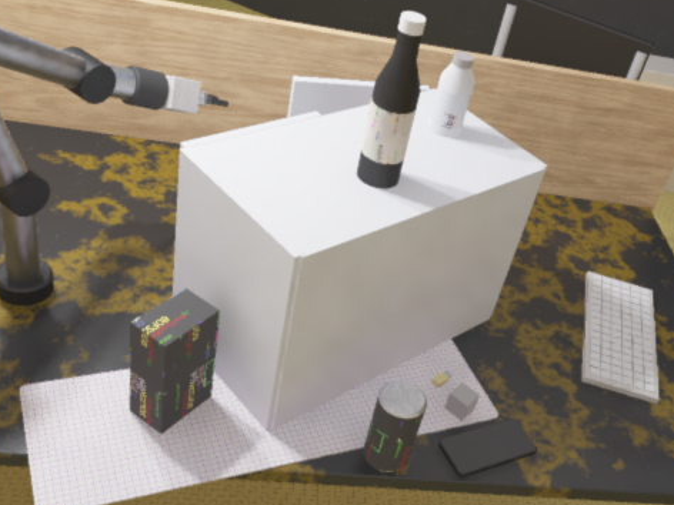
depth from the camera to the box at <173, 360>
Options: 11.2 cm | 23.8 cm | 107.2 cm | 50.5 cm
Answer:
107.2 cm
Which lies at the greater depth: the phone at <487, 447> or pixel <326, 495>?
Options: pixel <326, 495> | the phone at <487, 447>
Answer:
pixel <326, 495>
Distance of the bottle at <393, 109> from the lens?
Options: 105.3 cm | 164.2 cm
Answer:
105.3 cm
